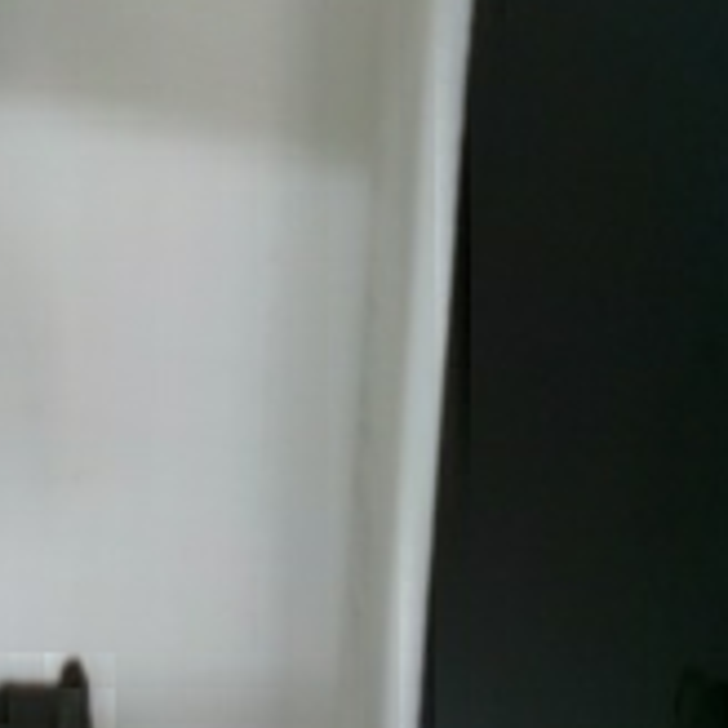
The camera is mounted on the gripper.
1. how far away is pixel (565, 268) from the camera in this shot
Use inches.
7.9 inches.
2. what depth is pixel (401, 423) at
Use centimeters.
19.4 centimeters.
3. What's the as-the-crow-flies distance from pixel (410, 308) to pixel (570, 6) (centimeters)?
6.2 centimeters.
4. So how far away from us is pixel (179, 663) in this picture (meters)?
0.192 meters.
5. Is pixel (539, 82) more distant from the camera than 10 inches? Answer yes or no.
No.
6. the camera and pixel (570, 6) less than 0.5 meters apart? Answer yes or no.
Yes.
